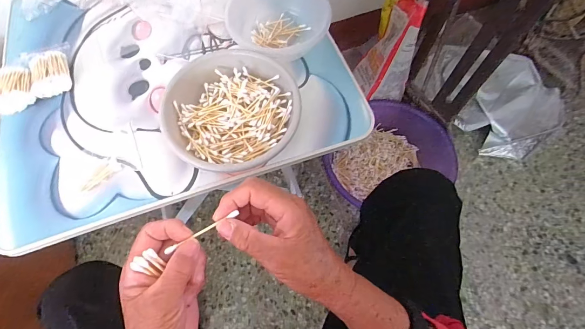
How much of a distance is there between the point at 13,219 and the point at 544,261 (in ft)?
3.95

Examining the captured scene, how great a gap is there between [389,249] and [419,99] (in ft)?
2.00

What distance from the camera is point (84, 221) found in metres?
0.43

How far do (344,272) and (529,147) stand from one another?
3.315ft

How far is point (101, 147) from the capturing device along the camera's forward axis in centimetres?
45.5

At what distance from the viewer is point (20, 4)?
1.953 feet

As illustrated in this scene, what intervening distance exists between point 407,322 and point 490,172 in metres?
0.89

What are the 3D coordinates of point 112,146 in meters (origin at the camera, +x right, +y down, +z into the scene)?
(-0.270, -0.027, 0.452)

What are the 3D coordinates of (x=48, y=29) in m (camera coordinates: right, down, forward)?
(-0.475, -0.263, 0.572)

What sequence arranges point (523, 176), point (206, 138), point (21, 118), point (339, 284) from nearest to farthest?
1. point (339, 284)
2. point (206, 138)
3. point (21, 118)
4. point (523, 176)

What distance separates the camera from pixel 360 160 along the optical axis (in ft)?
3.16

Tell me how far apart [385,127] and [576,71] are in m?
0.62

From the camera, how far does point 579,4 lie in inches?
33.69

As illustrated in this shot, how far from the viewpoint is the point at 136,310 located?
244 millimetres

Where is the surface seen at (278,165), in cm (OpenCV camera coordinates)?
(-2.3, 0.1, 47.5)

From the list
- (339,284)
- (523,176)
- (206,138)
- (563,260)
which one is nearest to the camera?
(339,284)

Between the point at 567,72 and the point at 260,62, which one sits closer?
the point at 260,62

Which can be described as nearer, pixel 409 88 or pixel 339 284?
pixel 339 284

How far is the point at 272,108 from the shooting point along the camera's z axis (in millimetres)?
449

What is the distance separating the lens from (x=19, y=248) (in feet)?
1.36

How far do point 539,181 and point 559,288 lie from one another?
0.30 metres

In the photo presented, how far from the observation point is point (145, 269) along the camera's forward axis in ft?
0.81

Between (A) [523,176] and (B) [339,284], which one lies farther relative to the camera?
(A) [523,176]
